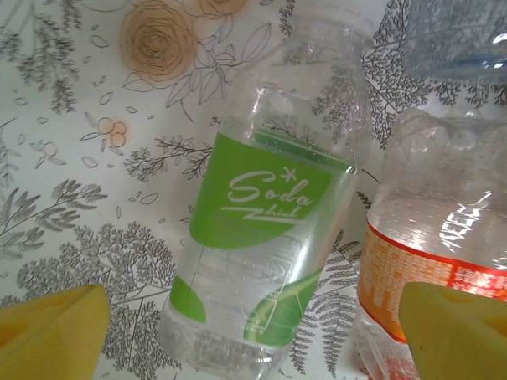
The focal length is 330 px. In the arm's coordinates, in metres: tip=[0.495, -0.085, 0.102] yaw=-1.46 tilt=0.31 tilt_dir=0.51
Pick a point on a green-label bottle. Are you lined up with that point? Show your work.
Green-label bottle: pixel (261, 229)
Going straight down, the gripper lands at: (261, 264)
Offset right in the image ~ 0.000 m
Offset up in the image ~ 0.013 m
Image right, in the arm's axes = (cos(yaw), sin(yaw)) = (cos(-1.46), sin(-1.46)) = (0.111, -0.994)
Image up, in the arm's axes = (-sin(yaw), cos(yaw)) = (0.994, 0.111)
Move = offset right * image right + offset up * image up = 0.000 * (0.111, -0.994) + 0.013 * (0.994, 0.111) = (0.013, 0.001) m
New position = tip + move = (0.495, -0.085) + (0.013, 0.001) = (0.508, -0.084) m
Distance to move = sqrt(0.013**2 + 0.001**2) = 0.013 m
Lined up (within 0.02 m)? 0.013 < 0.02, so yes
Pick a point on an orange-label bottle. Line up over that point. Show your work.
Orange-label bottle: pixel (446, 229)
Going straight down, the gripper lands at: (261, 264)
Offset right in the image ~ 0.064 m
Offset up in the image ~ 0.012 m
Image right, in the arm's axes = (cos(yaw), sin(yaw)) = (cos(-1.46), sin(-1.46)) = (0.111, -0.994)
Image up, in the arm's axes = (-sin(yaw), cos(yaw)) = (0.994, 0.111)
Move = offset right * image right + offset up * image up = 0.064 * (0.111, -0.994) + 0.012 * (0.994, 0.111) = (0.019, -0.062) m
New position = tip + move = (0.495, -0.085) + (0.019, -0.062) = (0.514, -0.147) m
Distance to move = sqrt(0.019**2 + (-0.062)**2) = 0.065 m
Lined up before the move (within 0.02 m)? 0.065 >= 0.02, so no
